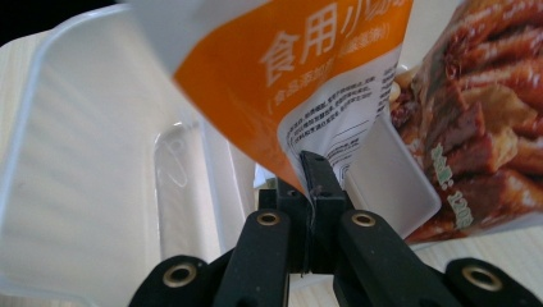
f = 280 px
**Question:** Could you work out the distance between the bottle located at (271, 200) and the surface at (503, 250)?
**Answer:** There isn't a bottle in this view.

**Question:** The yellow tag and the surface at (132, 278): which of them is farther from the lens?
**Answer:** I can't spot any yellow tag.

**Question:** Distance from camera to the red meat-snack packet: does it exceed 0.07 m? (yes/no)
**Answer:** yes

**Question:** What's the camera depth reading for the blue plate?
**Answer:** There isn't a blue plate in this view.

